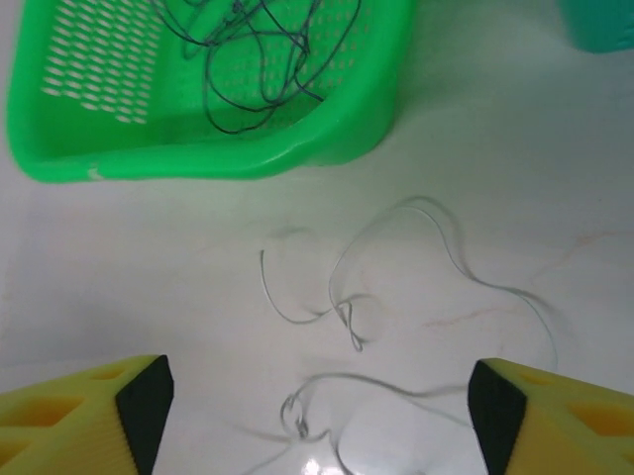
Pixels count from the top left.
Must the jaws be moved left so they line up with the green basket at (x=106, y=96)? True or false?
True.
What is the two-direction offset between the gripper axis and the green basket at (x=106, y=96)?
Left by 15.8 cm and up by 3.7 cm.
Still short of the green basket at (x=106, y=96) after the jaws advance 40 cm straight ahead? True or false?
False.
